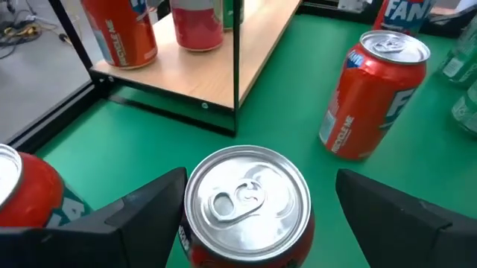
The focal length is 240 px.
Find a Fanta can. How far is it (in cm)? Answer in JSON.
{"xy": [373, 94], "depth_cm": 20.1}
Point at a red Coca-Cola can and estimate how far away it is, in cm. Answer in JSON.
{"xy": [246, 205], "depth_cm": 9.9}
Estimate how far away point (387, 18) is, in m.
0.366
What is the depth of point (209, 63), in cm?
31.2
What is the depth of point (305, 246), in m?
0.101
